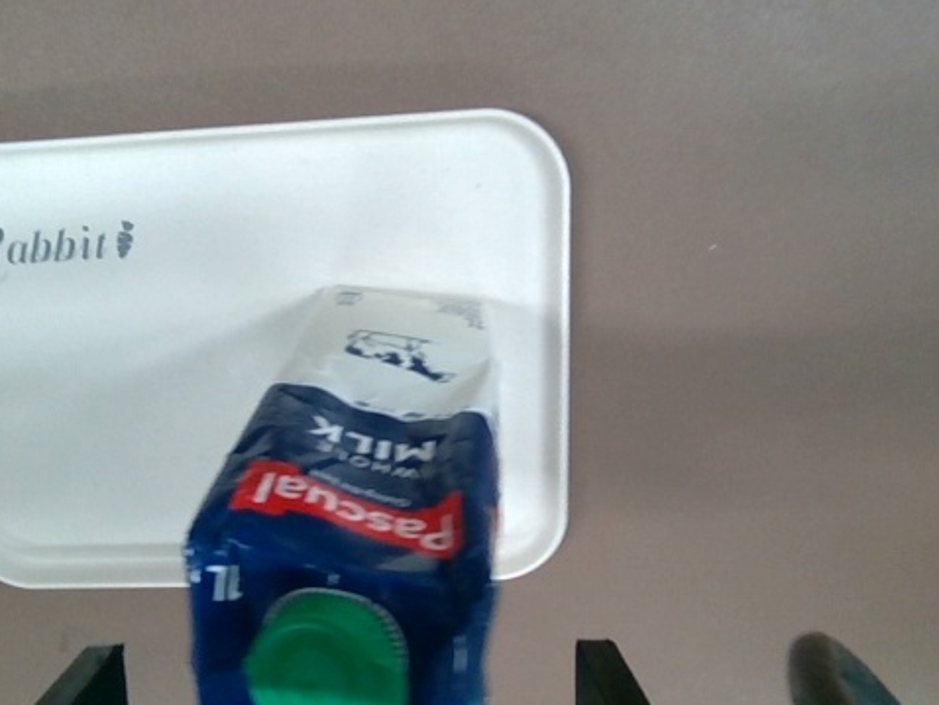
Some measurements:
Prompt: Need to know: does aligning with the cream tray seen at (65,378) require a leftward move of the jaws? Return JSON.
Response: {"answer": true}

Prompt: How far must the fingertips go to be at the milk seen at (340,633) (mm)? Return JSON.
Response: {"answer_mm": 11}

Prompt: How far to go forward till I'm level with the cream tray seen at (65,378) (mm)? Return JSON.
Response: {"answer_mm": 196}

